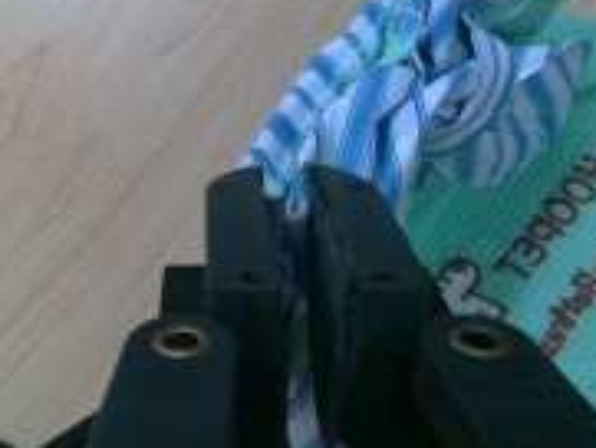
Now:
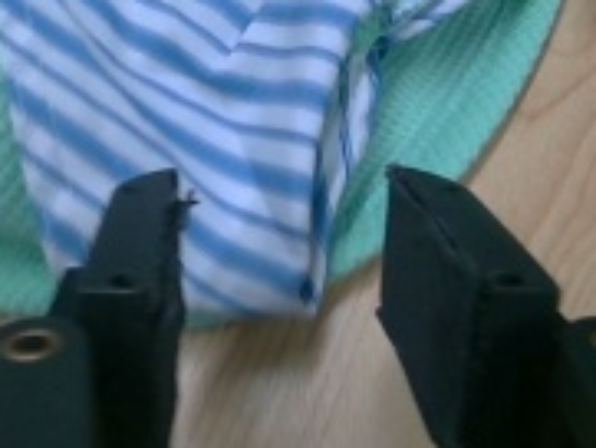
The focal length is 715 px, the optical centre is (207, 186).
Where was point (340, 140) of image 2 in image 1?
moved
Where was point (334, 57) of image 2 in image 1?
moved
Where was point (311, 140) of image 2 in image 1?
moved
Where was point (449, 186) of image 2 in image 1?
on the gripper
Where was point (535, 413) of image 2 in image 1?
on the gripper
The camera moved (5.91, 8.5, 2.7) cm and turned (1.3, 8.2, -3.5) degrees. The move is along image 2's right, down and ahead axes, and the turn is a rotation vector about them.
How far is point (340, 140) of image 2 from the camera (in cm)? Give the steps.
In image 1: it moved, so can't triangulate
Depth by eye ≈ 14.0 cm
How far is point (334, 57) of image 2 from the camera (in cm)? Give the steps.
In image 1: it moved, so can't triangulate
Depth by eye ≈ 13.4 cm
